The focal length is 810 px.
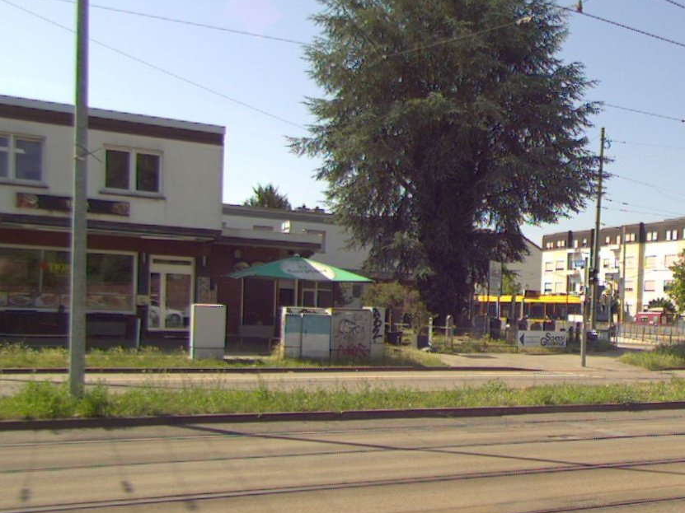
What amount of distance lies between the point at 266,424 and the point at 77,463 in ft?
9.18

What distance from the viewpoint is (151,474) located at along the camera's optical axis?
7.26m

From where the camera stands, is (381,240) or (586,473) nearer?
(586,473)

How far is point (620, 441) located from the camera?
8.99 meters

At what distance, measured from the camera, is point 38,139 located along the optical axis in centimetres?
2691

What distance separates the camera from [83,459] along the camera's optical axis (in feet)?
26.0

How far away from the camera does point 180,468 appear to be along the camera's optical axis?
7.45m

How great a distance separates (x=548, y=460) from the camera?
7.91 metres

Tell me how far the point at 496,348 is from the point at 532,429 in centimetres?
1785

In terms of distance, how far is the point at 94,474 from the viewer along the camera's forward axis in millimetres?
7233

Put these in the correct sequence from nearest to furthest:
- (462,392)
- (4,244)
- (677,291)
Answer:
1. (462,392)
2. (4,244)
3. (677,291)

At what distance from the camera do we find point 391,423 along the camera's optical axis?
34.2 feet

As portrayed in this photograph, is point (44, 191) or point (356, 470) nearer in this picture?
point (356, 470)

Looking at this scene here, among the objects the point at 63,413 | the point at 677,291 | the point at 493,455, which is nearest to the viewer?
the point at 493,455

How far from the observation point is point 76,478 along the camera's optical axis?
23.4ft

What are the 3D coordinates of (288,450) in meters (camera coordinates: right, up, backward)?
(-0.54, -1.93, -8.53)

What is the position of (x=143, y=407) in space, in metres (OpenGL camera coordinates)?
(-2.40, -1.82, -10.65)

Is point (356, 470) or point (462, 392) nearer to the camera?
point (356, 470)

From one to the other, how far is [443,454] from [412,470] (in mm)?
741

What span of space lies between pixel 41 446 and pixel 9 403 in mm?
1953

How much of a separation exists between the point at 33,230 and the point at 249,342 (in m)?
7.75

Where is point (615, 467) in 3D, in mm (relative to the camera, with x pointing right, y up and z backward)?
(2677, -1999, -7575)

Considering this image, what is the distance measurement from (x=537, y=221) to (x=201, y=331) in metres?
20.5
